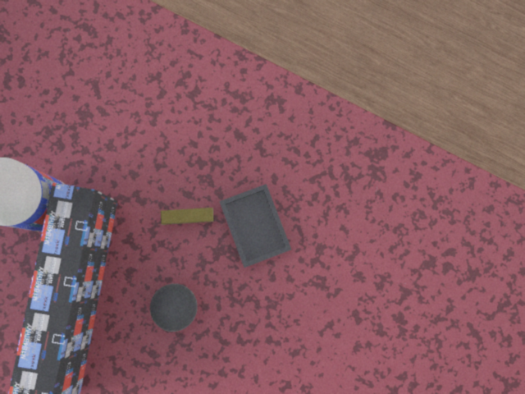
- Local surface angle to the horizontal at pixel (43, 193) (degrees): 90°
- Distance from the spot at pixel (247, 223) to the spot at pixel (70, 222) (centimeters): 21.9 cm
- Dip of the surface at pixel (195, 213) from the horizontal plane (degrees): 1°
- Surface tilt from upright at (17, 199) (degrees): 28°
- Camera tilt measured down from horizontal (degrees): 83°
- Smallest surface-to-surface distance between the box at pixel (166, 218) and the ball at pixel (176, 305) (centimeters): 7.5 cm
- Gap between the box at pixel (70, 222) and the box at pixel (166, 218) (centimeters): 5.8 cm
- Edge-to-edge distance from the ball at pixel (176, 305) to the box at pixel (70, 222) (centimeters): 6.9 cm
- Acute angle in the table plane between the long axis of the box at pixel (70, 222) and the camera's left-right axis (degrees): 81°
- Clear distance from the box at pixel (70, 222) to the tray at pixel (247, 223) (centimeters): 12.9 cm
